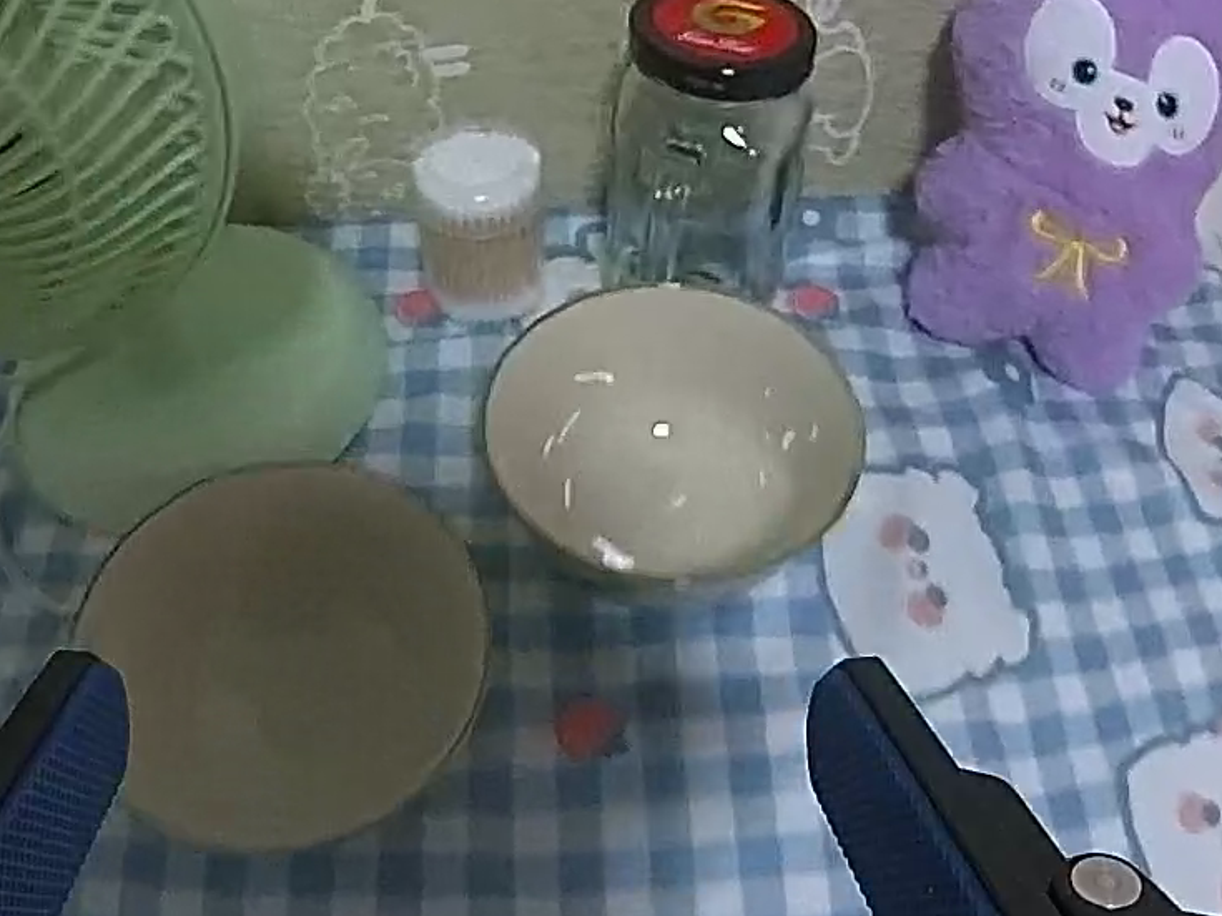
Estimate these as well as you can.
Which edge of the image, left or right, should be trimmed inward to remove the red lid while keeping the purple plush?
left

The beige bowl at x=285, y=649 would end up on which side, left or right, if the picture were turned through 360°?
left

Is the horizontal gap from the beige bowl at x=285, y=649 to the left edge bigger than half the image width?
no

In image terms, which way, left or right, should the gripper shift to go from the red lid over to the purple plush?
right

